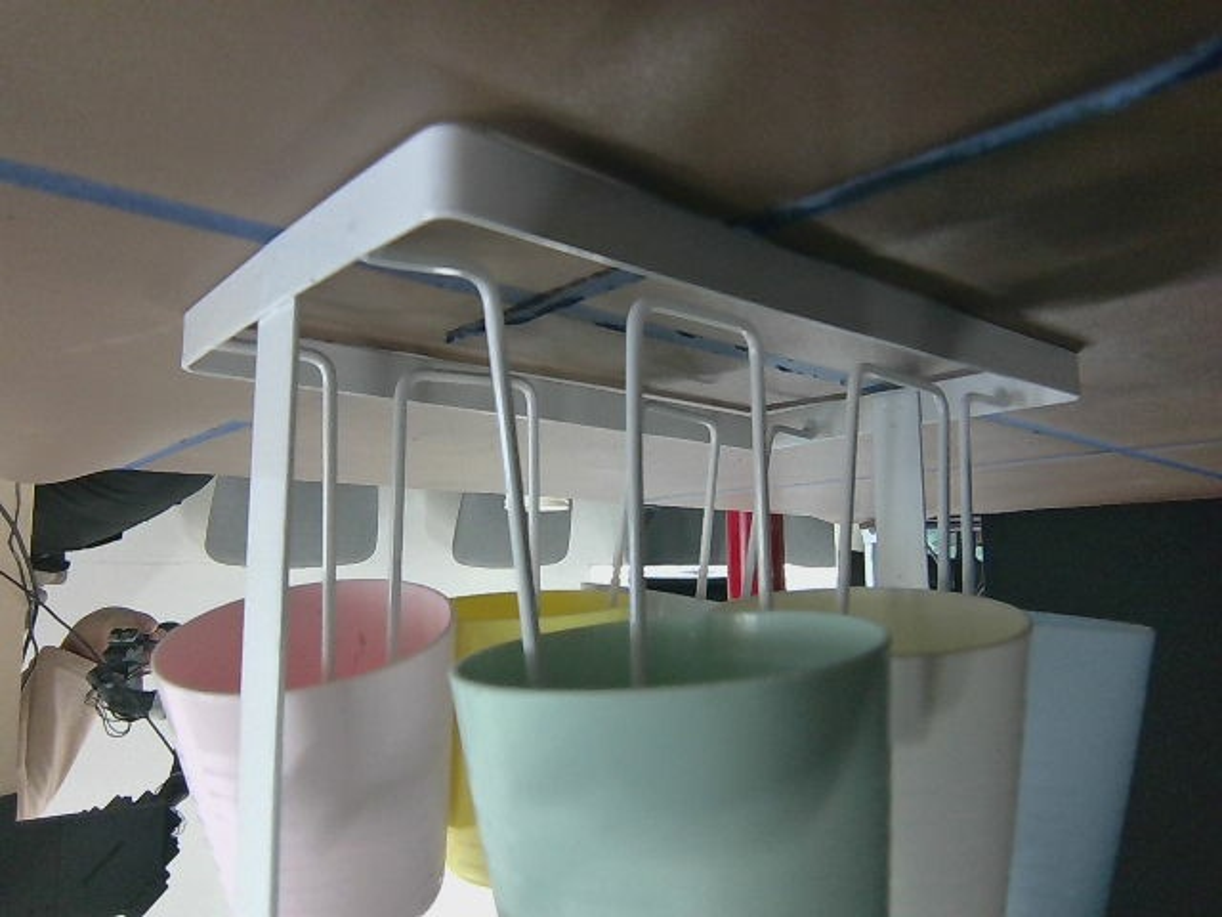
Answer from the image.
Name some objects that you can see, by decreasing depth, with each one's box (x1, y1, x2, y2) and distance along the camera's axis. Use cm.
1. pink cup: [153, 581, 453, 917], 21.2 cm
2. white metal cup rack: [183, 124, 1077, 917], 20.0 cm
3. light blue cup: [453, 611, 888, 917], 12.0 cm

